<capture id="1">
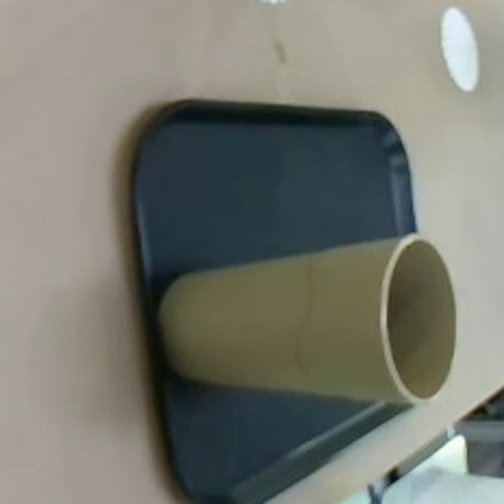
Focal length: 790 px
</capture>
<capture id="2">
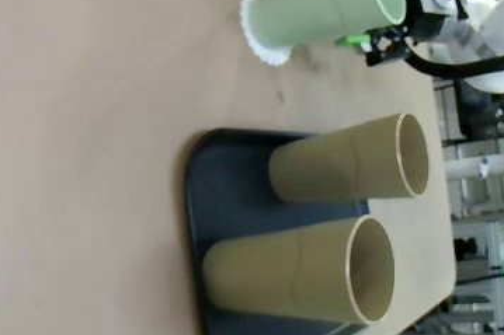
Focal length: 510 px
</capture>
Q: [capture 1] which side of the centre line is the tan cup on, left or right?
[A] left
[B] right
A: B
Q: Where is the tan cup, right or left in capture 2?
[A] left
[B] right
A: B
